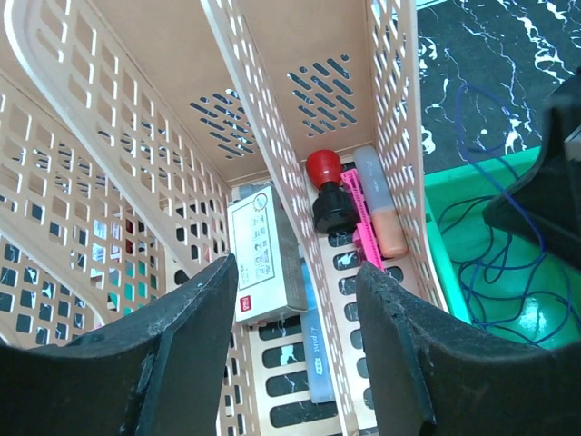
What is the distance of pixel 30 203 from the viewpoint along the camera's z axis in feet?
0.833

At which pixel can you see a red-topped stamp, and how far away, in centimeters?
[324, 168], 37.4 centimeters

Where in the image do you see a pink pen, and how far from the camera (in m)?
[367, 238], 0.343 m

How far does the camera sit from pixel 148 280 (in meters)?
0.370

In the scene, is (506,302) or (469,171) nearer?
(469,171)

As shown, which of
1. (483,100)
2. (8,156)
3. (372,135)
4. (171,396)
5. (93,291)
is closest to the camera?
(171,396)

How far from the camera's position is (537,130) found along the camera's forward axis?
0.377 meters

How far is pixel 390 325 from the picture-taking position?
0.093 meters

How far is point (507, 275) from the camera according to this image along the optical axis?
0.326 metres

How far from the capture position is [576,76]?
0.161 meters

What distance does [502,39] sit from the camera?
1.417 ft

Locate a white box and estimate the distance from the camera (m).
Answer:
(260,254), 0.337 m

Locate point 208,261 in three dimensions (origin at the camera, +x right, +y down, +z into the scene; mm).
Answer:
(-65, 34, 312)

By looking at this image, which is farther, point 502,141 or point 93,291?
point 502,141

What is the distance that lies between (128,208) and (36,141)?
0.113 m

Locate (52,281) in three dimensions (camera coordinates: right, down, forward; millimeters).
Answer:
(-217, 58, 359)

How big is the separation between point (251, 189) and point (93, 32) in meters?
0.208

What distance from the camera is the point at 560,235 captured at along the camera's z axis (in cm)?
21.1

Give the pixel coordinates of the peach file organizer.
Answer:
(394, 109)

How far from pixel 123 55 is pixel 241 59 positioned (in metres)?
0.098

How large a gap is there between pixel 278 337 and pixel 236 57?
9.67 inches
